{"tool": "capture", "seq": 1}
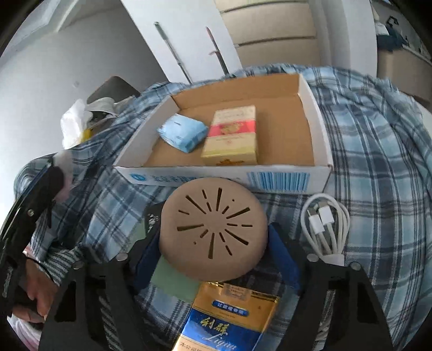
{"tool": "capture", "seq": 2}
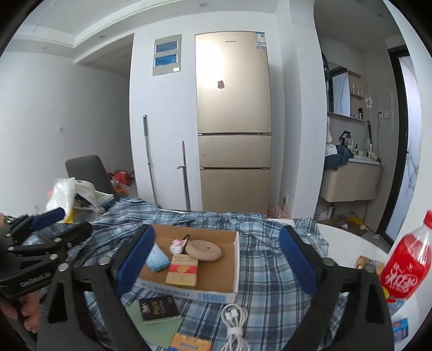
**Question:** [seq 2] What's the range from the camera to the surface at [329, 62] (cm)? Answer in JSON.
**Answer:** {"value_cm": 115.9}

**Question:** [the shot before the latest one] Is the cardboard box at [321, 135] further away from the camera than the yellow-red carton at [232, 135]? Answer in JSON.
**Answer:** {"value": false}

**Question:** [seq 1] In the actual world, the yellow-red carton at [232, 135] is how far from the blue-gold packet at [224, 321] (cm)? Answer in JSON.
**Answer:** {"value_cm": 16.8}

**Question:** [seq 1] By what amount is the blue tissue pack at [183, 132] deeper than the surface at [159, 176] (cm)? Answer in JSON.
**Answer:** {"value_cm": 3.6}

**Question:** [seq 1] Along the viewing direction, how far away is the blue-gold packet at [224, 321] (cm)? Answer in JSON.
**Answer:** {"value_cm": 8.0}

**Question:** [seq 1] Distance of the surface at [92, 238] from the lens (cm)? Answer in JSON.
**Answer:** {"value_cm": 18.3}

